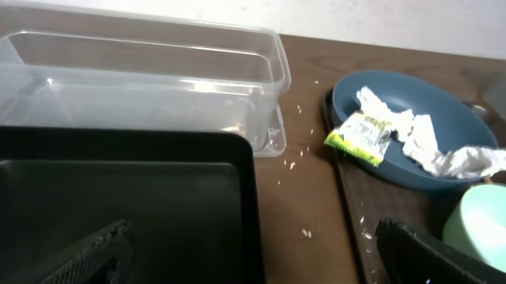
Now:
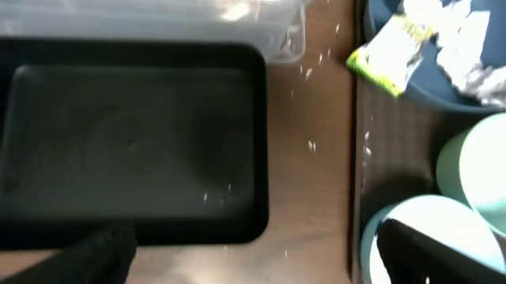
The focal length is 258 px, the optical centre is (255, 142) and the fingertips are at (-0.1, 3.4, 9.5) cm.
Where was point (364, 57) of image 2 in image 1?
[339, 136]
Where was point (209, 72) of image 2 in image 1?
[198, 163]
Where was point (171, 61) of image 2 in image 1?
[162, 152]
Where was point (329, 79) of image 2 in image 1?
[312, 170]
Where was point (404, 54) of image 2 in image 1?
[372, 135]
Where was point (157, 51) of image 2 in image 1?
[150, 140]
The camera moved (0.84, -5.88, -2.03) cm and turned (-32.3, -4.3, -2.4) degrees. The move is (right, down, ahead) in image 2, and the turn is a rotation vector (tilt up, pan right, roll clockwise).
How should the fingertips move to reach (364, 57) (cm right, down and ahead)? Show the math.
Same point in image 1: (339, 136)
Lens distortion: small
Corrected for the turn = (339, 136) rotated by (32.3, 4.3, 2.4) degrees = (385, -27)
Parallax in y = -27 - 57 = -84 px
Pixels from centre = -27 - 142 = -169 px
Depth = (focal length * move down - pixels from centre * move ahead) / parallax = (258 * (-5.88) - (-169) * (-2.03)) / (-84) = (-1517.04 - 343.07) / (-84) = -1860.11 / (-84) = 22.1 cm
Right of the camera ~ 9.5 cm
Down from the camera ~ -7.3 cm
From the fingertips = (right, down, depth) - fingertips = (9.5, -7.3, 22.1) - (-0.1, 3.4, 9.5) = (9.6, -10.7, 12.6) cm
Between the fingers? no
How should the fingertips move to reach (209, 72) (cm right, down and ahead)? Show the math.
Same point in image 1: (198, 163)
Lens distortion: small
Corrected for the turn = (198, 163) rotated by (32.3, 4.3, 2.4) degrees = (215, 5)
Parallax in y = 5 - 72 = -67 px
Pixels from centre = 5 - 142 = -137 px
Depth = (focal length * move down - pixels from centre * move ahead) / parallax = (258 * (-5.88) - (-137) * (-2.03)) / (-67) = (-1517.04 - 278.11) / (-67) = -1795.15 / (-67) = 26.8 cm
Right of the camera = (x - centre x) * depth / focal length = (209 - 255) * 26.8 / 258 = -4.8 cm
Down from the camera = (y - centre y) * depth / focal length = (72 - 142) * 26.8 / 258 = -7.3 cm
From the fingertips = (right, down, depth) - fingertips = (-4.8, -7.3, 26.8) - (-0.1, 3.4, 9.5) = (-4.7, -10.7, 17.3) cm
Between the fingers? no
